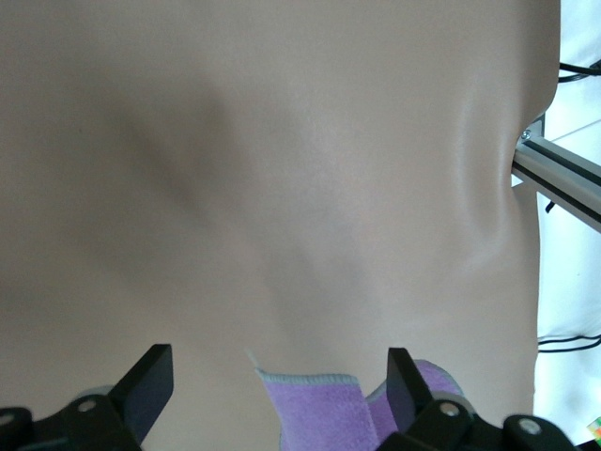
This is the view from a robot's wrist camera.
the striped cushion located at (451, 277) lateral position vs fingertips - Not in this picture.
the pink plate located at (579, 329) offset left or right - Not in frame.
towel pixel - (320, 413)
